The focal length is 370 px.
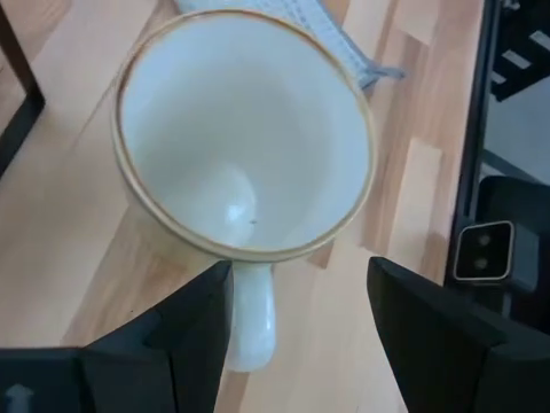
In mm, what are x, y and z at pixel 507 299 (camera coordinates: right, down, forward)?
(158, 64, 254)

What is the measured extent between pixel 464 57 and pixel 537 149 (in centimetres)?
159.6

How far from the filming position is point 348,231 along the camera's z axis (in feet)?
0.903

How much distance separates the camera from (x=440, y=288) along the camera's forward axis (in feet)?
0.276

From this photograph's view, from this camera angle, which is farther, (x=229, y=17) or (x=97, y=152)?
(x=97, y=152)

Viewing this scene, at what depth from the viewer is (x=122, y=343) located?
0.059m

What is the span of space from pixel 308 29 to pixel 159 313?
0.272 meters

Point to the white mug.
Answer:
[243, 131]

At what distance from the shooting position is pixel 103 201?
0.712 feet

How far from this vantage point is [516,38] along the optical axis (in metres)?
0.560

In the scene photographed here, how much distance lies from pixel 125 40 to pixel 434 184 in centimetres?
26.4

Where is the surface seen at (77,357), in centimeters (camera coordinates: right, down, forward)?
(-1.9, 1.4, 3.5)

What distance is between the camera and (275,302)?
24.0cm

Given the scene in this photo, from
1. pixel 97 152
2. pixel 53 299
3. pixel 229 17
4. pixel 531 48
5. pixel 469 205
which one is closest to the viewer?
pixel 229 17

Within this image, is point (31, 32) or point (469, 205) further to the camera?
point (469, 205)

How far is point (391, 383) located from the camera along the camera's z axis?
0.255 m

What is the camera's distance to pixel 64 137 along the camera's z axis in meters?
0.218

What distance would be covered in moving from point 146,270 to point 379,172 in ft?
0.625
